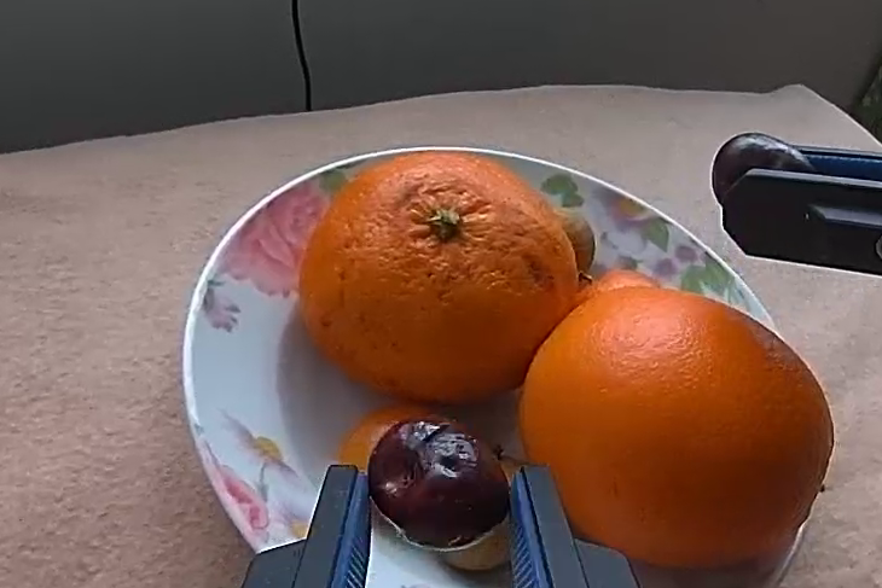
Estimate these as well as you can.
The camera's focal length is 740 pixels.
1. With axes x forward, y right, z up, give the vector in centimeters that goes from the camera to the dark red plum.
(11.4, 0.0, -3.1)
